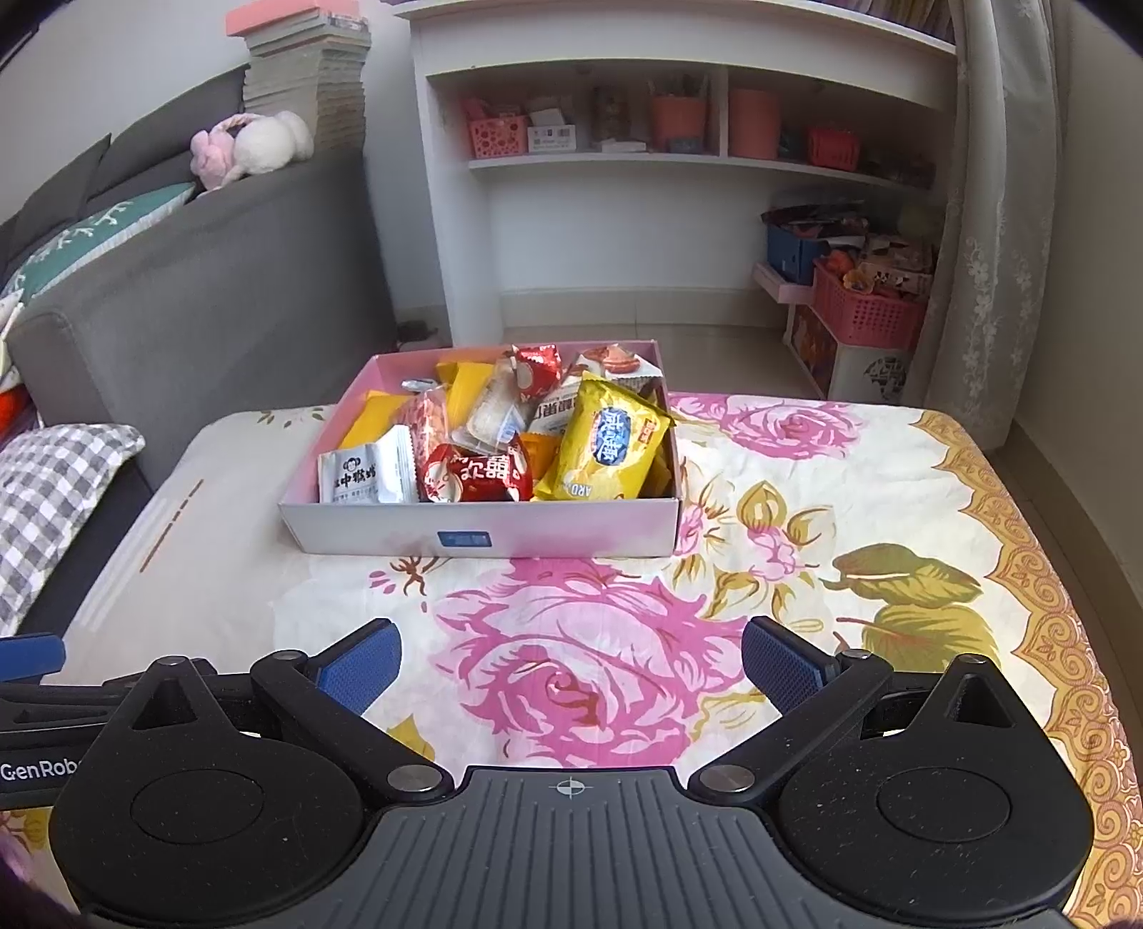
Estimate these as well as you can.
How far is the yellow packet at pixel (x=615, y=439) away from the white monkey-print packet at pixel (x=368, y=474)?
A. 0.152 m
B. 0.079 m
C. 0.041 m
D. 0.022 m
A.
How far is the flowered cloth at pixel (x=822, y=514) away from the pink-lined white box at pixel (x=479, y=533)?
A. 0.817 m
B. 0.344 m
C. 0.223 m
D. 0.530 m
C.
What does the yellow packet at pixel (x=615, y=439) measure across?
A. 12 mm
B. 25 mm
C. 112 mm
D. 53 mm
D.
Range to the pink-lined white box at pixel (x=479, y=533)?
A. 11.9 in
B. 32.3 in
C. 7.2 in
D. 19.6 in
A.
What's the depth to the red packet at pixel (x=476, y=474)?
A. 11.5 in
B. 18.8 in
A.
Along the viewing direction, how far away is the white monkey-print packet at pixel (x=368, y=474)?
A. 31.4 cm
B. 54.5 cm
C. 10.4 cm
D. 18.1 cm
A.
